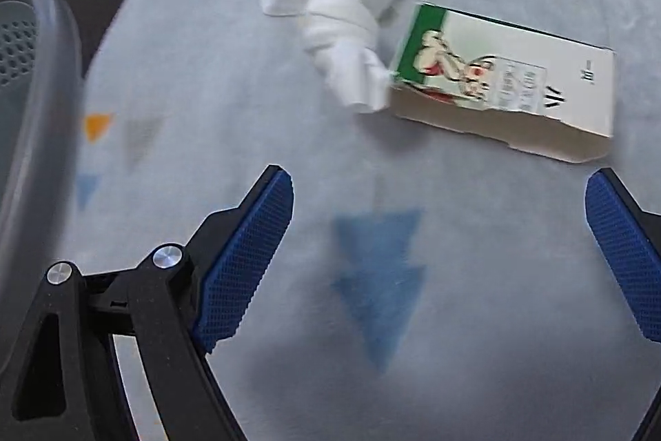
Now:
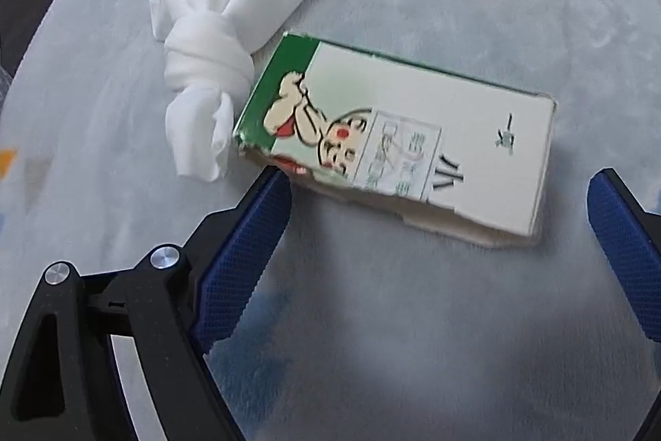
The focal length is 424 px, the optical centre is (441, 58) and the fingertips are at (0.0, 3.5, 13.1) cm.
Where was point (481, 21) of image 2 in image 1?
[542, 6]
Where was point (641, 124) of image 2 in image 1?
out of view
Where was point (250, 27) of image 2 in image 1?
[371, 3]
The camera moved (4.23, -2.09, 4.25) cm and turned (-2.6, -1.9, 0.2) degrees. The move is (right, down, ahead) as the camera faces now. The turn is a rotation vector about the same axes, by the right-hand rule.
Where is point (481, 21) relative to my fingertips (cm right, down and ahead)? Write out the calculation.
Match in image 1: (542, 6)
Lens distortion: small
Corrected for the turn = (542, 6) rotated by (2.6, 1.9, -0.2) degrees = (557, -15)
Disparity in x = 557 - 481 = 76 px
Pixels from centre = 557 - 441 = 116 px
Depth = (focal length * move right - pixels from centre * move ahead) / disparity = (424 * 4.23 - 116 * 4.25) / 76 = (1793.52 - 493) / 76 = 1300.52 / 76 = 17.1 cm
Right of the camera = (x - centre x) * depth / focal length = (481 - 441) * 17.1 / 424 = 1.6 cm
Down from the camera = (y - centre y) * depth / focal length = (21 - 58) * 17.1 / 424 = -1.5 cm
Offset = (right, down, depth) - fingertips = (1.6, -1.5, 17.1) - (0.0, 3.5, 13.1) = (1.6, -5.0, 4.0) cm
Between the fingers? no
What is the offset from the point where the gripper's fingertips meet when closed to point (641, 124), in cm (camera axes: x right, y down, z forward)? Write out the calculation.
Match in image 1: out of view, so can't triangulate
Depth ~ 14.1 cm
Right of the camera ~ 7.3 cm
Down from the camera ~ 2.4 cm
Offset = (right, down, depth) - fingertips = (7.3, 2.4, 14.1) - (0.0, 3.5, 13.1) = (7.3, -1.1, 1.0) cm
Between the fingers? no
